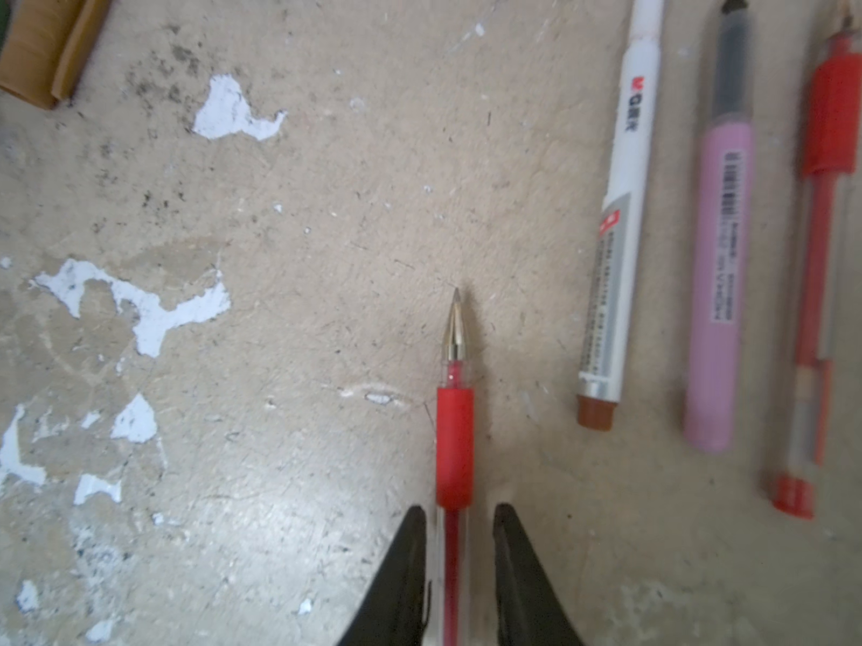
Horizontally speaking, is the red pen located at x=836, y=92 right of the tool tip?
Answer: Yep.
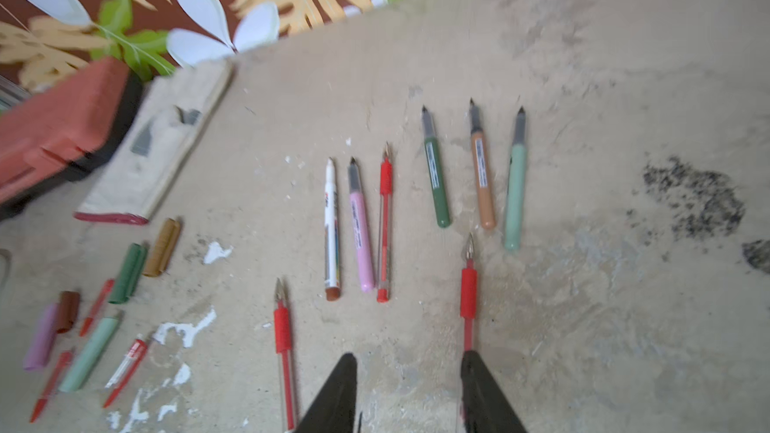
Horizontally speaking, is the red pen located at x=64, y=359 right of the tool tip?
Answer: Nope.
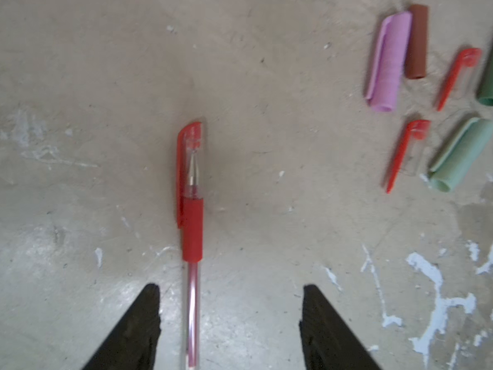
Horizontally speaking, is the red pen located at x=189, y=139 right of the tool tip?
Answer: Nope.
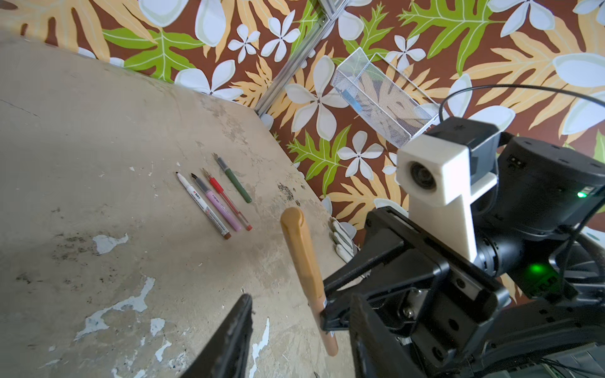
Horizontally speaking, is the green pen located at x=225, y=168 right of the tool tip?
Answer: Nope.
